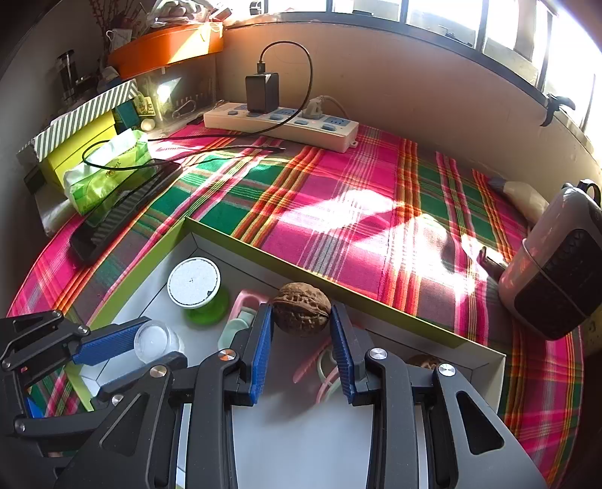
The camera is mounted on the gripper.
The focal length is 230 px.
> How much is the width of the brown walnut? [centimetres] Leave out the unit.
2.9
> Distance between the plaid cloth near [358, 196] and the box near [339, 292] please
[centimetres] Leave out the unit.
12.8
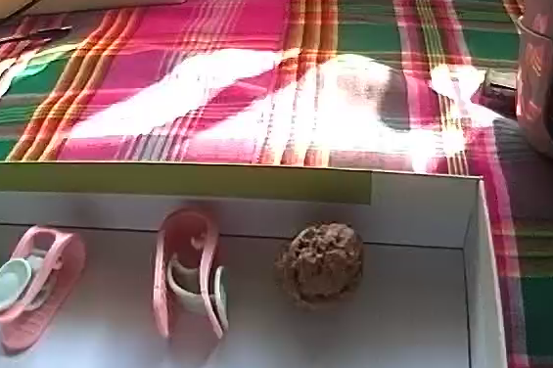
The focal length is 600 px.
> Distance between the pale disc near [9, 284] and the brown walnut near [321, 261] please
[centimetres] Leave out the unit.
10.6
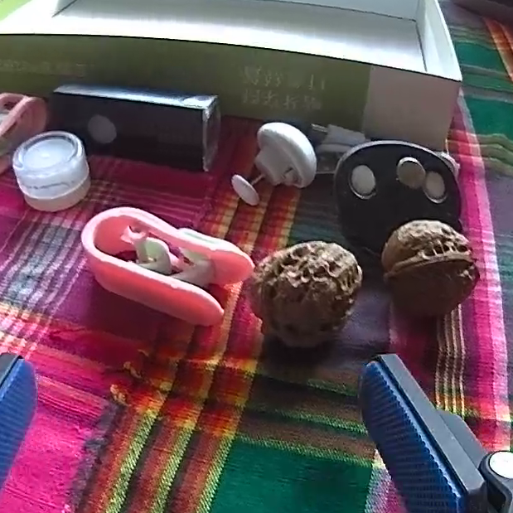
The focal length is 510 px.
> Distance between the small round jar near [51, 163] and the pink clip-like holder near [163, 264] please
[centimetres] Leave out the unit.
6.0
